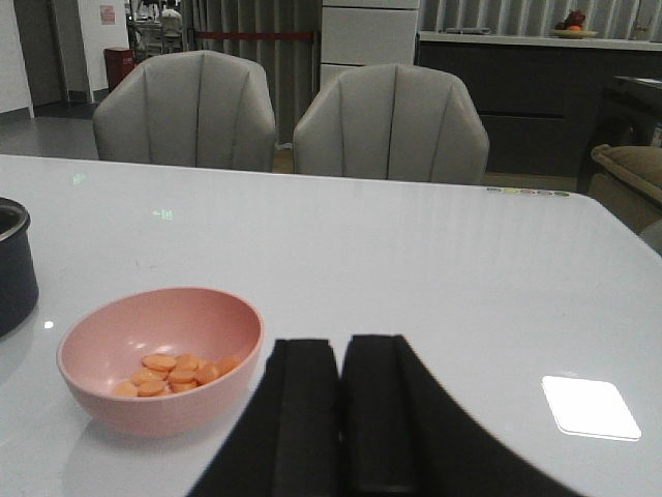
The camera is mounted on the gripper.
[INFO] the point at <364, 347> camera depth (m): 0.110
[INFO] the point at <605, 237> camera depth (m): 0.688
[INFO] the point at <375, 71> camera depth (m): 1.296
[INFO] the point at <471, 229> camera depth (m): 0.701
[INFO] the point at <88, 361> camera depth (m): 0.354
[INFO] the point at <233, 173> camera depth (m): 0.915
